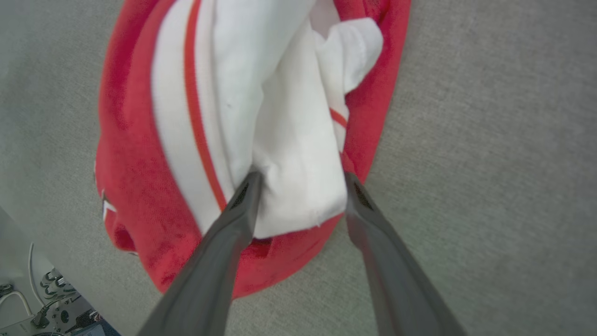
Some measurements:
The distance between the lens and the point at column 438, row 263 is 11.3 centimeters.
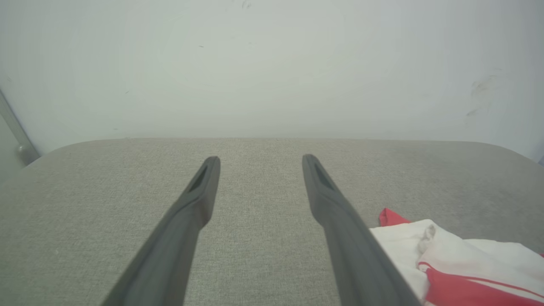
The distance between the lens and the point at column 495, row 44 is 55.0 centimeters.
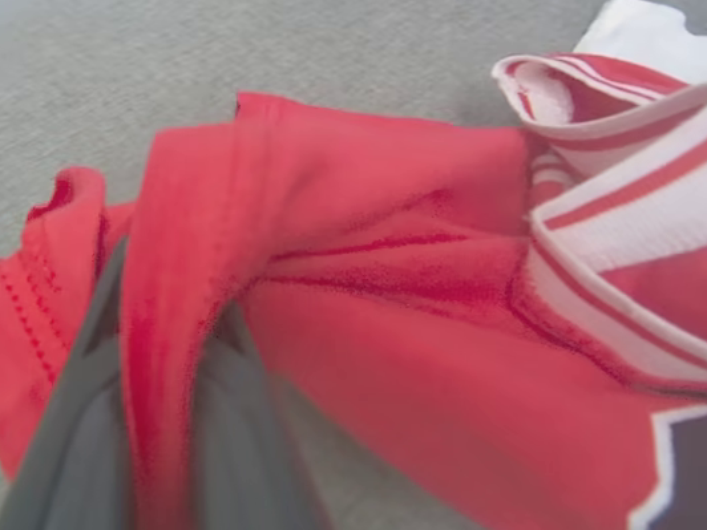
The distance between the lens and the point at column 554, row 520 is 13.0 centimeters.
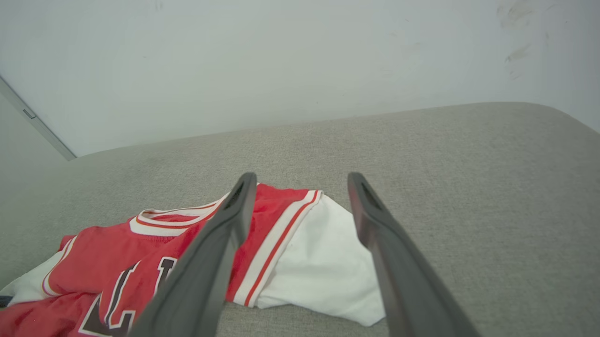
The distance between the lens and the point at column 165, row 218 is 25.7 centimeters.
